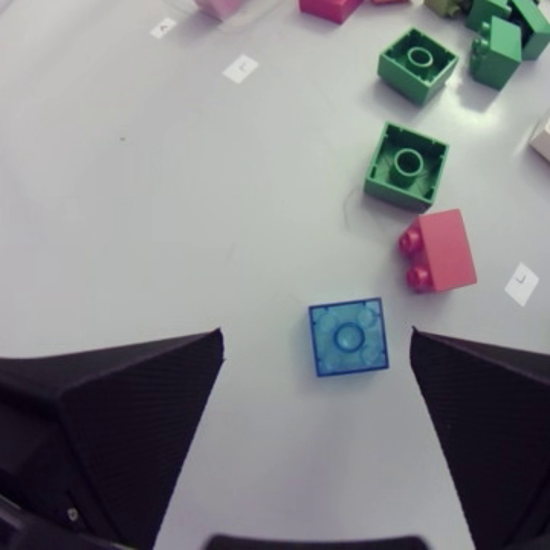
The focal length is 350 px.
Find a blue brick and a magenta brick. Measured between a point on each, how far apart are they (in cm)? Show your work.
Blue brick: pixel (346, 321), depth ~ 14.3 cm
Magenta brick: pixel (433, 243), depth ~ 13.2 cm
Difference across the image ~ 4.7 cm
Depth difference = 14.3 - 13.2 = 1.1 cm
Total distance = sqrt(difference across the image**2 + depth difference**2) = sqrt(4.7**2 + 1.1**2) = 4.8 cm
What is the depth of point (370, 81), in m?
0.18
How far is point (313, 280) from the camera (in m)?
0.17
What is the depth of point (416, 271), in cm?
13.8
